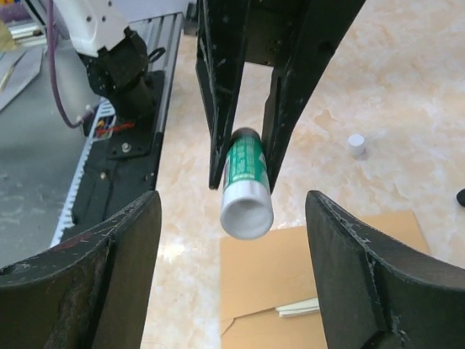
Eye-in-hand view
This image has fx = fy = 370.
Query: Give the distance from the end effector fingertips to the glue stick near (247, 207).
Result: 2 centimetres
